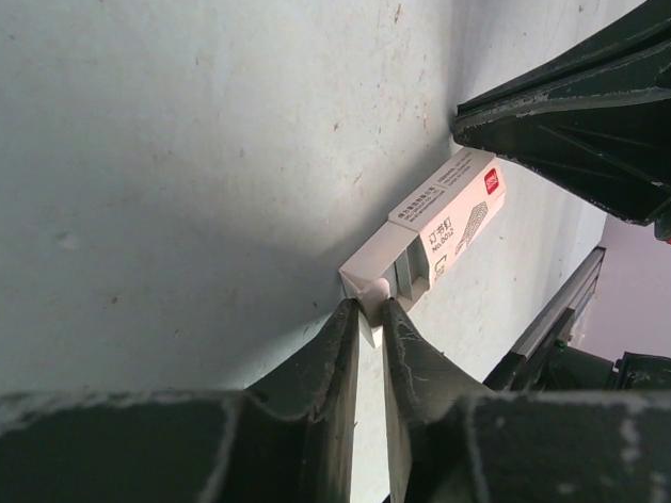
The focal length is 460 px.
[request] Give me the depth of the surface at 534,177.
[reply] 299 millimetres.
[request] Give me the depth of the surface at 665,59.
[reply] 119 millimetres.
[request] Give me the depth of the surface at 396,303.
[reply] 137 millimetres.
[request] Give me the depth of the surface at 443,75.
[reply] 168 millimetres.
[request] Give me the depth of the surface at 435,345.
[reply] 234 millimetres.
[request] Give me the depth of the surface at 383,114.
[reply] 146 millimetres.
